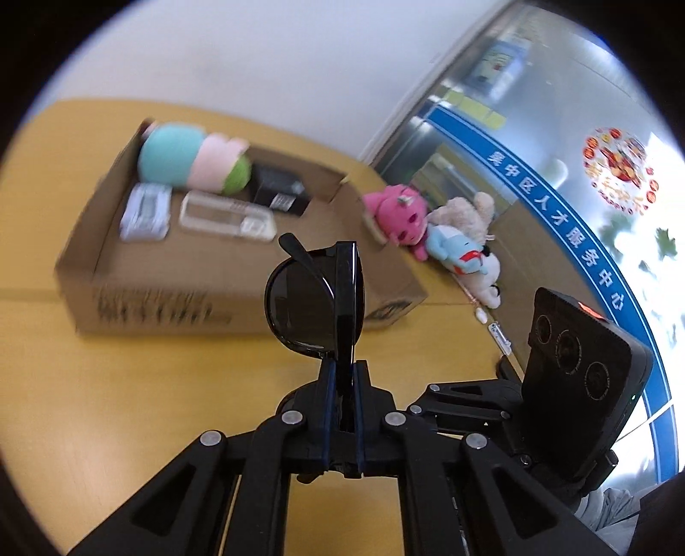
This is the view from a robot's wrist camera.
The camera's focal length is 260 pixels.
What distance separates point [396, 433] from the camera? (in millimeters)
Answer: 73
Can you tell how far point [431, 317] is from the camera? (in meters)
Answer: 0.522
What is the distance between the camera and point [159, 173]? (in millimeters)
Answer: 274
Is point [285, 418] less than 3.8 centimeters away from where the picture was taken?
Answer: Nope
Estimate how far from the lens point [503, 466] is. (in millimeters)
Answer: 52
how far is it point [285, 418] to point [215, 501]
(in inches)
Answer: 1.4
